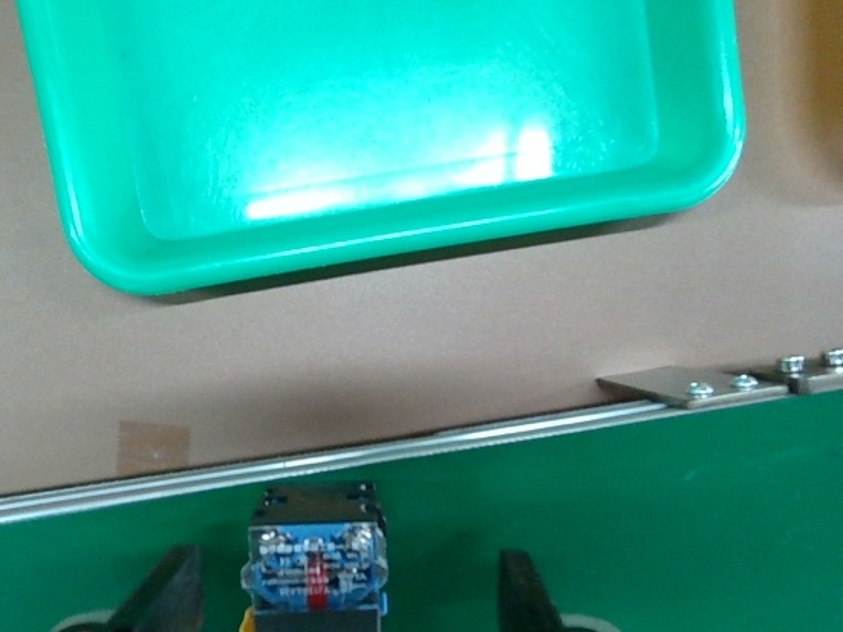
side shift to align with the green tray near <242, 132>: 49 millimetres left
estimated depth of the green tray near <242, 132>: 235 millimetres
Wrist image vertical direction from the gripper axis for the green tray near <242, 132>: up
